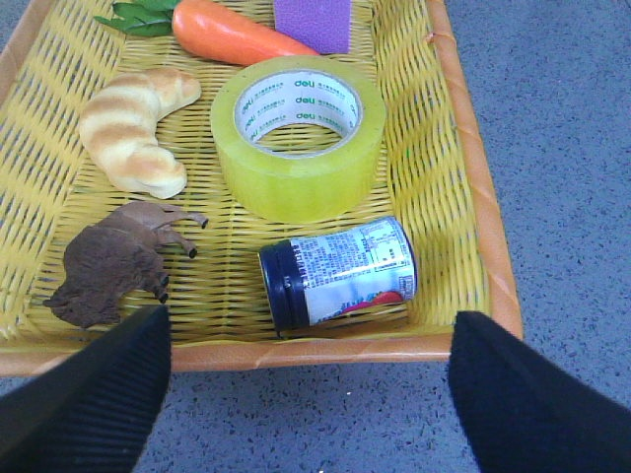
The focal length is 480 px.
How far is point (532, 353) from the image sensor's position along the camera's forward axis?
0.310 feet

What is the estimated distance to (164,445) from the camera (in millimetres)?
257

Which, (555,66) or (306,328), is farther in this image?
(555,66)

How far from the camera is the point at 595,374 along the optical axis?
0.276 m

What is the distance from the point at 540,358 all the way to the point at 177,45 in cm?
39.7

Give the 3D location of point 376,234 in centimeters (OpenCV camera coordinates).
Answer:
(3.4, 0.5, 25.9)

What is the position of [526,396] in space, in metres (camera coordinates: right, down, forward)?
(0.036, 0.029, 0.083)

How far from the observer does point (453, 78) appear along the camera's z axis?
310 millimetres

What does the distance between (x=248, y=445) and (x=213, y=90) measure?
26.4 cm

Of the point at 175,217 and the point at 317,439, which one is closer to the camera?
the point at 317,439

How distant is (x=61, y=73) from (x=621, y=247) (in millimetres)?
395

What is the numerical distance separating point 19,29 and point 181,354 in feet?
0.824

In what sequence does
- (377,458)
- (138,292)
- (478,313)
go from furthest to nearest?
1. (138,292)
2. (377,458)
3. (478,313)

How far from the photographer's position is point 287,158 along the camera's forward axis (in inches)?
11.32

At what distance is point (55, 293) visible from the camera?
0.848ft

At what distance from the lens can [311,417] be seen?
266 millimetres

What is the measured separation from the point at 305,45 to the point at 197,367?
0.280 m

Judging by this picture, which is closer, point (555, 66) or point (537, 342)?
point (537, 342)

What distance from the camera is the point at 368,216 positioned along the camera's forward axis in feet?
1.061

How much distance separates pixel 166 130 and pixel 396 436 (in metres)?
0.260

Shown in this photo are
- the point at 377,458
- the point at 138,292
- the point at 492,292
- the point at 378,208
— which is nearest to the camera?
the point at 492,292

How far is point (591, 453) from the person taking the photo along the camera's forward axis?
0.211 ft

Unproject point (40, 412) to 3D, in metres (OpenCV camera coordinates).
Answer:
(-0.038, 0.026, 0.069)
